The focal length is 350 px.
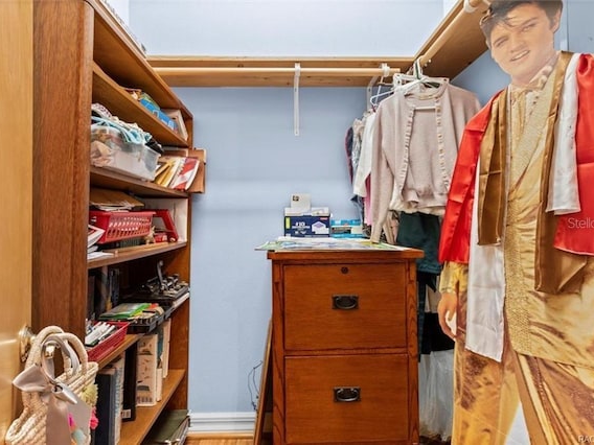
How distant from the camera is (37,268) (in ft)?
2.37

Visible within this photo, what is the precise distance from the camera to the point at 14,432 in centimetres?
52

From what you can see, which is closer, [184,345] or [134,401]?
[134,401]

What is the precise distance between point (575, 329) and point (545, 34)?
62cm

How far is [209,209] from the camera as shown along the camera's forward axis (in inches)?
71.4

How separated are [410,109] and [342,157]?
562 mm

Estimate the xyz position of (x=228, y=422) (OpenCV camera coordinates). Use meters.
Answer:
(-0.35, 1.02, 1.77)

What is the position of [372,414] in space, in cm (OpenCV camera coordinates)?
(23, 58, 105)

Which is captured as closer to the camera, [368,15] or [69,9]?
[69,9]

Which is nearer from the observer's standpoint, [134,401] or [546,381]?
[546,381]

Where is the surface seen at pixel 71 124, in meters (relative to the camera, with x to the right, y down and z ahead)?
(-0.48, -0.21, 0.74)

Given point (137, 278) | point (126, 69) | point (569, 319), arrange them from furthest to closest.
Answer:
point (137, 278), point (126, 69), point (569, 319)

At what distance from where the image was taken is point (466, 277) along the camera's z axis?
940 millimetres

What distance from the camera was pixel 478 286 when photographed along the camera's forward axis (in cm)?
90

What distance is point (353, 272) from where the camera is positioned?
107 centimetres

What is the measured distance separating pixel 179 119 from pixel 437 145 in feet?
3.81

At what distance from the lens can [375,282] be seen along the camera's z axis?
1.07 m

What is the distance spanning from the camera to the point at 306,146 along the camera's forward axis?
5.97 feet

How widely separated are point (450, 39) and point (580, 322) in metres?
1.02

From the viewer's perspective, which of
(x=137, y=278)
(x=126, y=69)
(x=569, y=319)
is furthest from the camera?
(x=137, y=278)

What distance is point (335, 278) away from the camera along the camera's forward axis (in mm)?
1068

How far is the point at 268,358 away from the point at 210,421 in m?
0.69

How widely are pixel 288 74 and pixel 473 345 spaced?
1.31 meters
